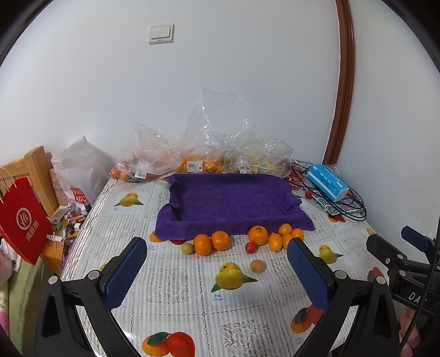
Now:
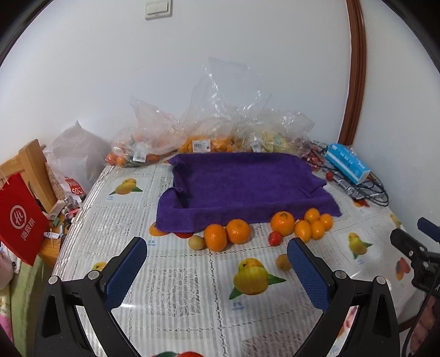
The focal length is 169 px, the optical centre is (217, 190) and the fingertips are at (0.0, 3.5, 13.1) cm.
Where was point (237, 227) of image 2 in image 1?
[220, 237]
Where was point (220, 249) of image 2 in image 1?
[205, 254]
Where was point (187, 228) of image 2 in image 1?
[181, 237]
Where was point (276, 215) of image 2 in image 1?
[253, 229]
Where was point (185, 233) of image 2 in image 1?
[178, 240]
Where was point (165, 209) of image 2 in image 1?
[163, 221]
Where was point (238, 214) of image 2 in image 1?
[221, 227]
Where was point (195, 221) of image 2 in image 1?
[186, 231]
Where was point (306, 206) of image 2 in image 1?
[280, 222]
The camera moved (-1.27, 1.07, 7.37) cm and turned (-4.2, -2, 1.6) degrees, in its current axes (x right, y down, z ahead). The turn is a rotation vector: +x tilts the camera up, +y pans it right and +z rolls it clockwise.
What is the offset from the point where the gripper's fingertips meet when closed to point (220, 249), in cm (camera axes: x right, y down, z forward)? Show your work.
Match in image 1: (205, 254)
Lens distortion: too large to triangulate
Depth: about 24.5 cm
Right of the camera: about 0.4 cm
Down from the camera: about 8.8 cm
Offset = (right, down, depth) - fingertips = (0.4, 8.8, 24.5) - (0.0, 3.5, 13.1) = (0.4, 5.3, 11.4) cm
Would the fingertips close on that exact spot? no
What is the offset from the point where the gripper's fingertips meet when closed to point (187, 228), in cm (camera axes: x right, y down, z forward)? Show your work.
Match in image 1: (181, 237)
Lens distortion: small
With the camera's turn undone = (181, 237) rotated by (4.2, 2, -1.6) degrees = (189, 225)
Shift in y = 225 - 228 = -3 px, too small to triangulate
Depth: about 28.0 cm
Right of the camera = (x - centre x) * depth / focal length = (187 - 217) * 28.0 / 169 = -5.0 cm
Down from the camera = (y - centre y) * depth / focal length = (228 - 190) * 28.0 / 169 = 6.3 cm
Offset = (right, down, depth) - fingertips = (-5.0, 6.3, 28.0) - (0.0, 3.5, 13.1) = (-5.0, 2.8, 14.9) cm
Would the fingertips close on that exact spot? no
